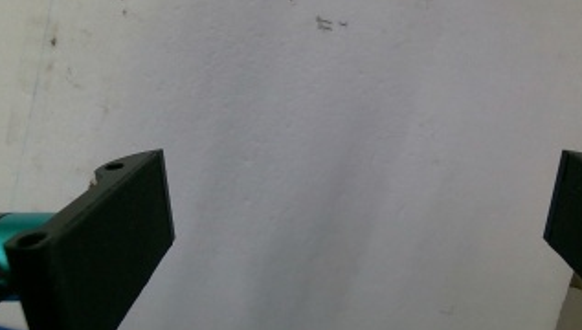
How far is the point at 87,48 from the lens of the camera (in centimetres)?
20.7

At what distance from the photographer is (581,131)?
0.19 metres

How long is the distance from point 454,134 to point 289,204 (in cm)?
9.2

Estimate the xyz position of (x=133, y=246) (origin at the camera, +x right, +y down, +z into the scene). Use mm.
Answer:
(-32, 17, 85)

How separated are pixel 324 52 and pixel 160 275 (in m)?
0.14

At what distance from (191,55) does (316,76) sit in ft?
0.21

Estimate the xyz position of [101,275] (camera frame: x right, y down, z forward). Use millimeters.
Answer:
(-34, 20, 75)

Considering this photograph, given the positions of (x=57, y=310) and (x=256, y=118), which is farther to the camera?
(x=256, y=118)

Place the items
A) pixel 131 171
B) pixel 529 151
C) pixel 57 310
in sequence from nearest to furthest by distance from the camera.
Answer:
pixel 57 310 → pixel 131 171 → pixel 529 151

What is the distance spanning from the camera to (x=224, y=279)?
213 mm

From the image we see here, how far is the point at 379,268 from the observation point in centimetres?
20.7

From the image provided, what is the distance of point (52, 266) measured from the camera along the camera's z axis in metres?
0.06

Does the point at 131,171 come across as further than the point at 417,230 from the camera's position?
No

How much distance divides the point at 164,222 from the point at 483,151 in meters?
0.17

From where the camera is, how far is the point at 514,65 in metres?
0.19

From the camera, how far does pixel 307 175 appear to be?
0.673ft

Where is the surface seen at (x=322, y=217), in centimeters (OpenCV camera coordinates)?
(1.7, 2.7, 20.6)

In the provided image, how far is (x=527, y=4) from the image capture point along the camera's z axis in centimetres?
19.0

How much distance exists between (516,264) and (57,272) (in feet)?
0.69

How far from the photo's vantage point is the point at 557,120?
0.19 m

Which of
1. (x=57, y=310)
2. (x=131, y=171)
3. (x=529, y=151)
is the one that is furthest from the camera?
(x=529, y=151)

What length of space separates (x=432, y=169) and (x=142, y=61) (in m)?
0.16
